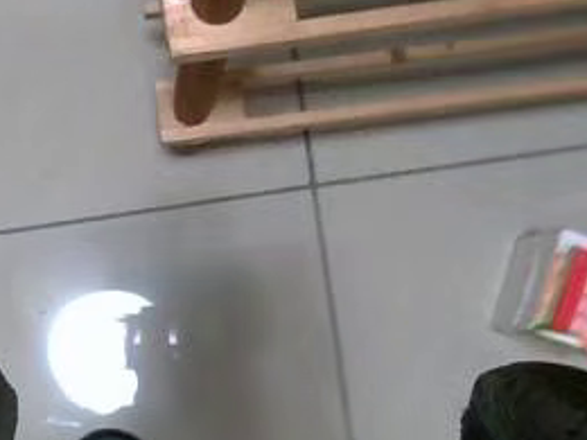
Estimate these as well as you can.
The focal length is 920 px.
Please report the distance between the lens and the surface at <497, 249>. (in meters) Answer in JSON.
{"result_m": 0.671}
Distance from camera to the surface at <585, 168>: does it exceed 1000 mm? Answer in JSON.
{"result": false}
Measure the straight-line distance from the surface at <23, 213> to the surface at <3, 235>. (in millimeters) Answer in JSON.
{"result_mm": 22}
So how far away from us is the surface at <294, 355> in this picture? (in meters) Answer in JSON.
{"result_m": 0.643}
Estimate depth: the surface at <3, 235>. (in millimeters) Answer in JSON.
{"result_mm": 623}
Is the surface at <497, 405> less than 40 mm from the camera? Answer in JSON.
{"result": false}
